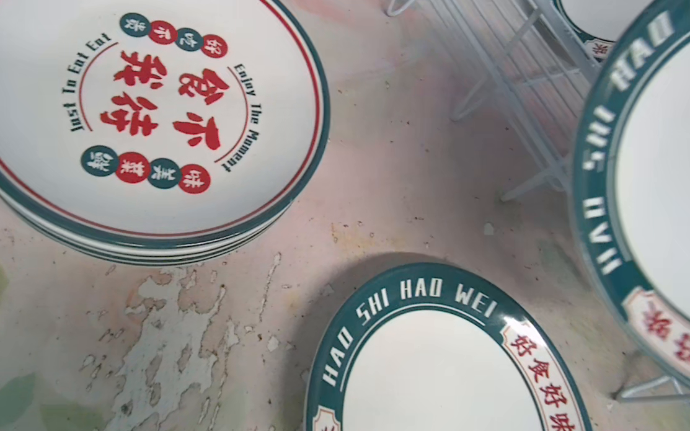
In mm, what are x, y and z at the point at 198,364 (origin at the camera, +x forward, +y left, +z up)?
(215, 81, -76)

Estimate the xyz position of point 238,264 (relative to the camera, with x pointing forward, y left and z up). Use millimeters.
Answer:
(246, 66, -29)

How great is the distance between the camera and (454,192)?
34.2 centimetres

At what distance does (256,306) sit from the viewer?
9.48 inches

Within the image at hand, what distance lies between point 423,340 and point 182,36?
238mm

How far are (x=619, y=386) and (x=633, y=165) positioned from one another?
0.194m

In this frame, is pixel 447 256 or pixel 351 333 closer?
pixel 351 333

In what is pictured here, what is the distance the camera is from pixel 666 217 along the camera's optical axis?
0.698ft

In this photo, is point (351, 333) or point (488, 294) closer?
point (351, 333)

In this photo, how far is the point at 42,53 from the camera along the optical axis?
0.212m

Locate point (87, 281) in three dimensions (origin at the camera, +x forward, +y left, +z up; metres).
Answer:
(0.206, 0.140, -0.033)

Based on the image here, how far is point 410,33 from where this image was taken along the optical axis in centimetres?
40.1

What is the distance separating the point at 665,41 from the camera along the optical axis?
200mm

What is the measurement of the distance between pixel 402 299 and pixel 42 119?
22.3 centimetres

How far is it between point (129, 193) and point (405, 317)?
17.7cm

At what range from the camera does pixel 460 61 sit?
0.413 meters

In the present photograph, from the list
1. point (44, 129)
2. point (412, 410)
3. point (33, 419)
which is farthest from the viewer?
point (412, 410)

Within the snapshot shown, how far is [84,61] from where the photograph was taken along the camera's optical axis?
0.729 feet

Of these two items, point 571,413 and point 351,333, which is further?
point 571,413

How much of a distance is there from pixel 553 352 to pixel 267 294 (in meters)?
0.184

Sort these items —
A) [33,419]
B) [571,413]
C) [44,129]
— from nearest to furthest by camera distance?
[33,419] → [44,129] → [571,413]

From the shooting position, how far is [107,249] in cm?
17.6
